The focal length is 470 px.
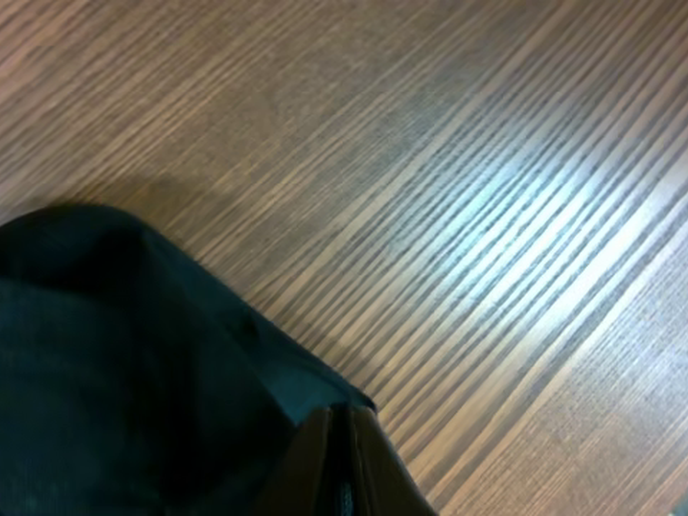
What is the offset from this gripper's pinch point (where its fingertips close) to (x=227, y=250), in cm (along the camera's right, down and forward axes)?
(-4.5, -3.8, 9.1)

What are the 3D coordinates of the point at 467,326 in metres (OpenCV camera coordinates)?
(0.060, 0.033, 0.226)

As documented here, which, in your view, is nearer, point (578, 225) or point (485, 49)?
point (485, 49)

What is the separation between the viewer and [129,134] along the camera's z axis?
0.168 meters

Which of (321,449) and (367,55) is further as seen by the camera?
(367,55)

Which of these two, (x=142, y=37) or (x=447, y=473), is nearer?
(x=142, y=37)

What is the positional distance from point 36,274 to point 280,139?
101 millimetres

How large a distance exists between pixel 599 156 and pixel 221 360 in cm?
20.6

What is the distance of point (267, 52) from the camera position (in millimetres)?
179

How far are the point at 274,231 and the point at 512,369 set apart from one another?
0.464 feet

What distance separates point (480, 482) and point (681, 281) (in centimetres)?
16.1

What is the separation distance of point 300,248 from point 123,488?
121 millimetres

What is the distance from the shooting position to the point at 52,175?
0.534 feet

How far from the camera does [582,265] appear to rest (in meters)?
0.242

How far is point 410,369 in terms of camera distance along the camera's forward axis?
22.0 centimetres

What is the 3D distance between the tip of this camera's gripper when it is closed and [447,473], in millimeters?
170

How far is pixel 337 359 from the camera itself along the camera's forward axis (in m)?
0.208

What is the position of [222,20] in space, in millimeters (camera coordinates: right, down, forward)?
(-45, -89, 172)

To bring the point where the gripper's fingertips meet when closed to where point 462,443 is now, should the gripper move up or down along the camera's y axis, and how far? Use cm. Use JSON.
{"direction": "down", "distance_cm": 6.0}

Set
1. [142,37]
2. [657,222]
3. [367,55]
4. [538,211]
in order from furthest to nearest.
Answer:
[657,222], [538,211], [367,55], [142,37]

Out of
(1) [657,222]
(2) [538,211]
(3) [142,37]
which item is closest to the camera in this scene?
(3) [142,37]

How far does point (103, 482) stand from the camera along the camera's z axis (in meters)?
0.183

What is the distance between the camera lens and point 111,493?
0.185 m

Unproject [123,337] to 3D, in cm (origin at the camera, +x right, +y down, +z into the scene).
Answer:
(-8.4, 3.0, 17.5)

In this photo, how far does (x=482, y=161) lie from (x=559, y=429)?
154 mm

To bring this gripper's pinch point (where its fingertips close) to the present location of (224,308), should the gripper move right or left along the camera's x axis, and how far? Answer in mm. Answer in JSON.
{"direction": "left", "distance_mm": 46}

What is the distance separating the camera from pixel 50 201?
0.537 feet
